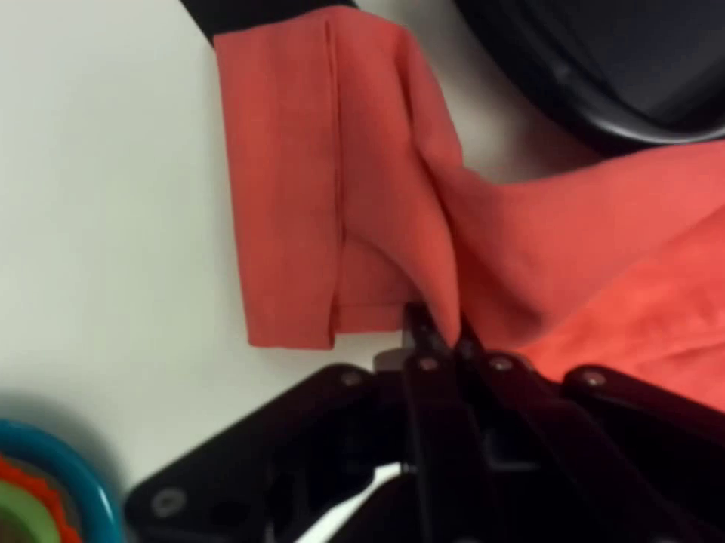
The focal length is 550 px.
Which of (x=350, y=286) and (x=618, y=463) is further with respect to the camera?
(x=350, y=286)

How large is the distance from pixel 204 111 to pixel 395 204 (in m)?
0.08

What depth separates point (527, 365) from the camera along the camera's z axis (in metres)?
0.13

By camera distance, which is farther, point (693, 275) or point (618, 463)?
point (693, 275)

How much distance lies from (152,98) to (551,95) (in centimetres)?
13.7

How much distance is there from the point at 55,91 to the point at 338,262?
0.12m

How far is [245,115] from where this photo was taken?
0.627 ft

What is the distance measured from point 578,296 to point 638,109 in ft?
0.25

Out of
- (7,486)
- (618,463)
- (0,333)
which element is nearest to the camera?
(618,463)

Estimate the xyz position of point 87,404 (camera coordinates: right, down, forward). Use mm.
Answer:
(-107, 52, 210)

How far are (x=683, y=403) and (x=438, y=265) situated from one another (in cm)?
6.9

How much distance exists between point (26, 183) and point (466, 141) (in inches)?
6.44

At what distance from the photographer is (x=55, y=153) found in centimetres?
19.9

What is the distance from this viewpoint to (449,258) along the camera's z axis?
16.4 centimetres

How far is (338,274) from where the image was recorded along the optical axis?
19.3 centimetres

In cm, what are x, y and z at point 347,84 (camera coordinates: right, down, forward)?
(-0.5, -6.2, 18.2)

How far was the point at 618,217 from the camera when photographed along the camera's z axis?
16.4 cm

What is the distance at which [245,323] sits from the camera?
207 mm

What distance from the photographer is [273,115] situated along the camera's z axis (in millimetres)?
190

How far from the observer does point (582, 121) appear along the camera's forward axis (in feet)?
0.57

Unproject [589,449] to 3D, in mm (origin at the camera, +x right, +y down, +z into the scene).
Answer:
(37, 29, 94)

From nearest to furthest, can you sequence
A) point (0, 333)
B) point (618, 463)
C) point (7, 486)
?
point (618, 463)
point (7, 486)
point (0, 333)

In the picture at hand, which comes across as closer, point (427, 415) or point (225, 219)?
point (427, 415)
